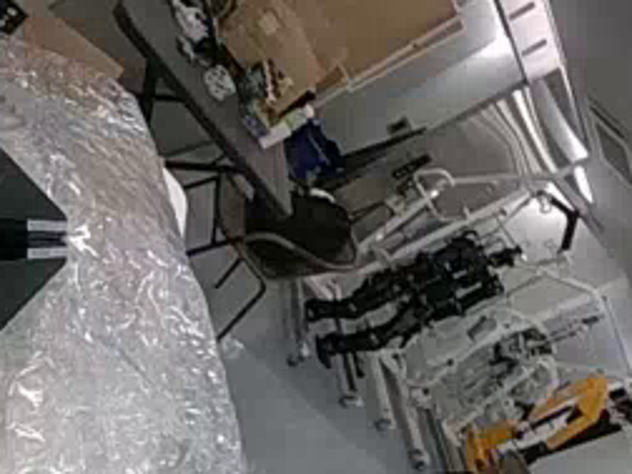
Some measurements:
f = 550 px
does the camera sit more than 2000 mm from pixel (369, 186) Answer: yep
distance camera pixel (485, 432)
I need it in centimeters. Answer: 621.0 cm
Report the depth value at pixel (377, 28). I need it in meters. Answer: 3.782 m
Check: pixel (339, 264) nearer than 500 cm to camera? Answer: yep
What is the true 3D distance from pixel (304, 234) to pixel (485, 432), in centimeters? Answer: 495.5 cm
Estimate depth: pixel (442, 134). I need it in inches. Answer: 198.2 in
